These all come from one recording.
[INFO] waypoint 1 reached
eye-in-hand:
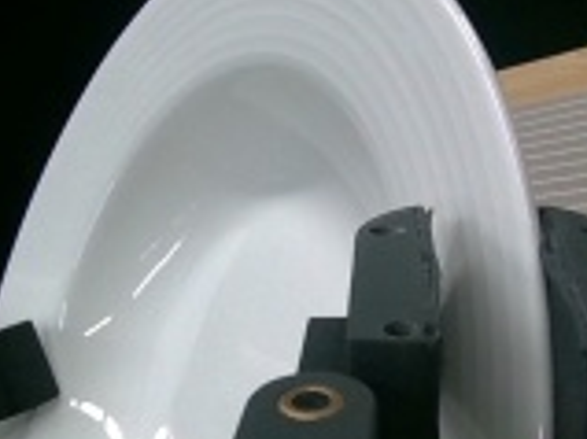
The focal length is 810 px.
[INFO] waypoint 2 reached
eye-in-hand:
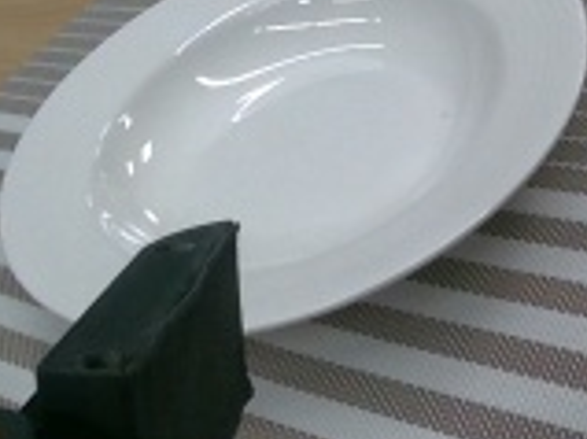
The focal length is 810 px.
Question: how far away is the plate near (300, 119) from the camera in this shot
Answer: 32.2 centimeters

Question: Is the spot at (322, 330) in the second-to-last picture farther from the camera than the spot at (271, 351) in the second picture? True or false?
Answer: False

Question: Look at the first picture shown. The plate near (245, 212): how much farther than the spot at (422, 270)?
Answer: 12.2 centimeters

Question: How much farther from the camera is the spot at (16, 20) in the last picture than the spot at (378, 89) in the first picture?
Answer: 36.5 centimeters

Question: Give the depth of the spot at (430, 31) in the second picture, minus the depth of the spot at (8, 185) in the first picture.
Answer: -87.0 centimeters

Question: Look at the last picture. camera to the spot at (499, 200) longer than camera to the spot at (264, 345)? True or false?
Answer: False

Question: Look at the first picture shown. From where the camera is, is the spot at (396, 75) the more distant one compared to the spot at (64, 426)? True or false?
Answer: False

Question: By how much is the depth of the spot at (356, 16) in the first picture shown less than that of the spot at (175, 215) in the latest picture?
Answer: 16.7 centimeters

